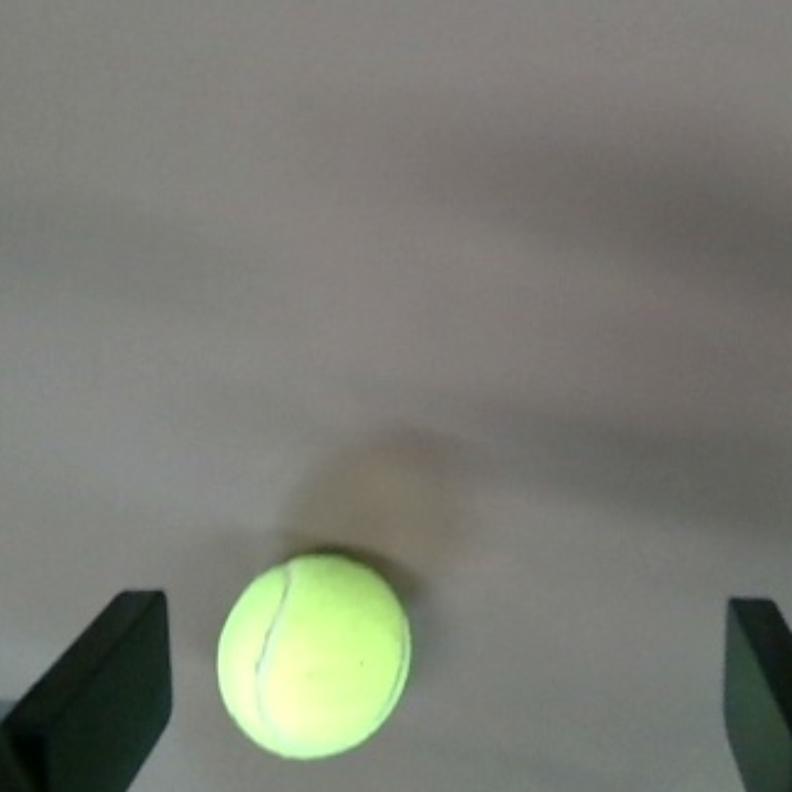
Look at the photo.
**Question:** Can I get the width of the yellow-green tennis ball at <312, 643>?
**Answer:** It's about 6.7 centimetres across.

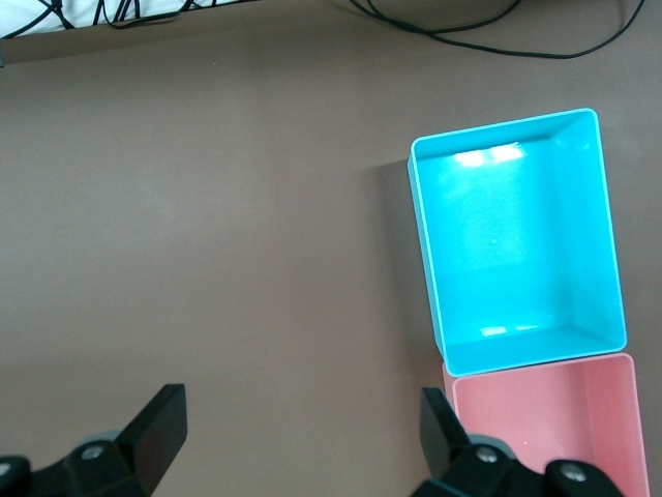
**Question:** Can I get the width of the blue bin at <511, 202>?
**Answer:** It's about 25.0 centimetres across.

